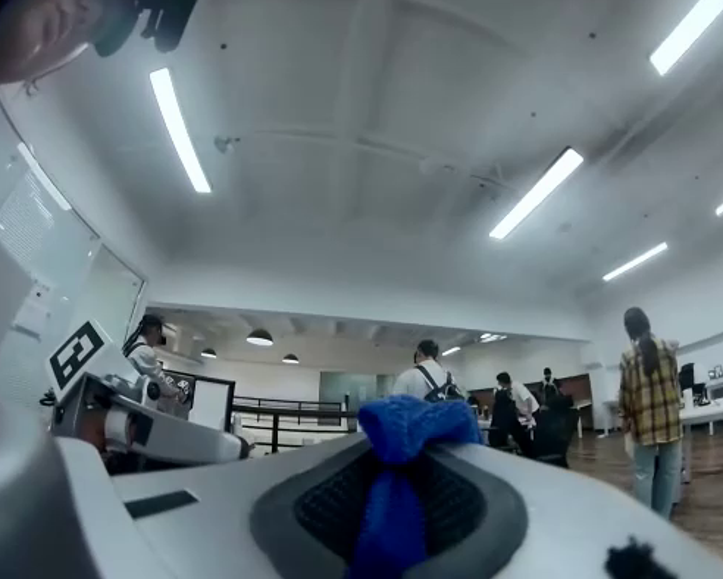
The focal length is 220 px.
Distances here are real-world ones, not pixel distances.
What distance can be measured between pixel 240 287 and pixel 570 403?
12.714ft

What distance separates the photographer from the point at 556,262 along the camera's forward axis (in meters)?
3.104

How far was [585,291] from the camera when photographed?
3400 mm

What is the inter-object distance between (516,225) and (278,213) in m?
3.160

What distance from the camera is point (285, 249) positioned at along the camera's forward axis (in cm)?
309.4

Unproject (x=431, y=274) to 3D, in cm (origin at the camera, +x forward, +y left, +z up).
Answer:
(326.2, -105.6, 25.2)

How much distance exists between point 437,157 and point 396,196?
75.2 centimetres

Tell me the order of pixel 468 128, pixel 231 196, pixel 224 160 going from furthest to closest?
pixel 231 196 > pixel 224 160 > pixel 468 128

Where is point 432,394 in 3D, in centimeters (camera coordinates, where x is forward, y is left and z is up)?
(118.1, -41.9, -63.2)

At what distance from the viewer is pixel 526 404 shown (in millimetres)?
2473

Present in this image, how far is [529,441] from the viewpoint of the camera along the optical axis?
5.360 ft

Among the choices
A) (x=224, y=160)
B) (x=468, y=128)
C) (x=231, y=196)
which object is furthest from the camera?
(x=231, y=196)

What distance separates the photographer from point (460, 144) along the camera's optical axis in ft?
7.003

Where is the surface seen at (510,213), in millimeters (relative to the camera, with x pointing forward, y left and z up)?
(1821, -1410, 784)

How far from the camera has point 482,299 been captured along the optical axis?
10.556 ft

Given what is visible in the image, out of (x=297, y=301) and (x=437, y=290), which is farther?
(x=437, y=290)

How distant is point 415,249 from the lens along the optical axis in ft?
11.214

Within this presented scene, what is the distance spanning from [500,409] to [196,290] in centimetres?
410.3

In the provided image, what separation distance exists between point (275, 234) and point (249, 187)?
748 mm

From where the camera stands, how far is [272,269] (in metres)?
2.926

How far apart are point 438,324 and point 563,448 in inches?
82.32

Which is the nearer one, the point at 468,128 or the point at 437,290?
the point at 468,128

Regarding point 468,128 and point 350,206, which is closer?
point 468,128
